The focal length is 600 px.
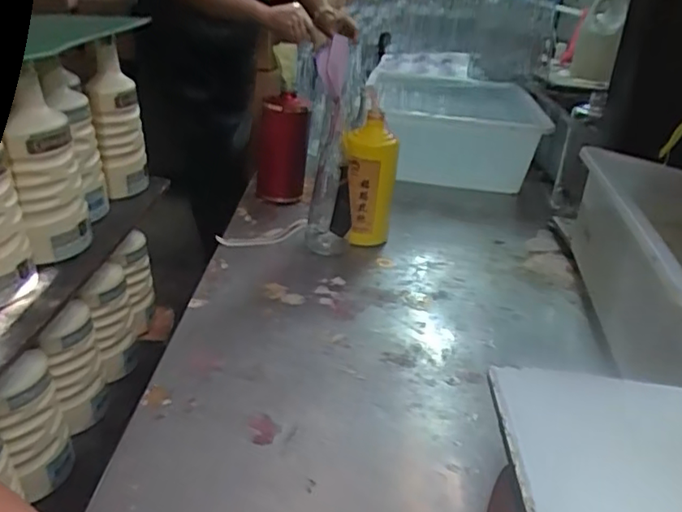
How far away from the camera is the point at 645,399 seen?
46.8cm

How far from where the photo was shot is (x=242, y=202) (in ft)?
3.200

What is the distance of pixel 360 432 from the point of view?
1.846 ft

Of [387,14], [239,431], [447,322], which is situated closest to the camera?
[239,431]

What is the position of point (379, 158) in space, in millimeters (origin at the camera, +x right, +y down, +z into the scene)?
(52, -132, 802)

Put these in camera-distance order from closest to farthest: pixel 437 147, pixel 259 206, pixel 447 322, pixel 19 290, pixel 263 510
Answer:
pixel 263 510
pixel 19 290
pixel 447 322
pixel 259 206
pixel 437 147

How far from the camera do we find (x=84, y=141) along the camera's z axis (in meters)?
0.776

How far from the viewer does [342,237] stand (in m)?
0.865

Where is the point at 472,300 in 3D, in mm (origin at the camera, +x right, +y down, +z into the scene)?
(178, 60, 805)

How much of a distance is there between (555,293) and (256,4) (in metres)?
0.672

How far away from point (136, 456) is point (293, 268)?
37.3 cm

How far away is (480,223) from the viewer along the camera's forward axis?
3.352 feet

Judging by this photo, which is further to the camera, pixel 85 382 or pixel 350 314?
pixel 85 382

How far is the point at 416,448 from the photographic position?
55.1cm

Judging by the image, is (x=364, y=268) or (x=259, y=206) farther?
(x=259, y=206)

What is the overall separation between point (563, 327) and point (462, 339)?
0.147m

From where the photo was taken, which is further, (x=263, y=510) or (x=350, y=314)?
(x=350, y=314)

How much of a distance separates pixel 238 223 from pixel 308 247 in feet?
0.409

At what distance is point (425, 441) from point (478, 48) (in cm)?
96.4

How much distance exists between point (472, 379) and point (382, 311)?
0.151 meters

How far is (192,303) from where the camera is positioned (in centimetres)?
71.0

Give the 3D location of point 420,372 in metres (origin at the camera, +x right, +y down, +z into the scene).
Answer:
(0.087, 0.128, 0.652)

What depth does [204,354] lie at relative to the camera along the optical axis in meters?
0.638
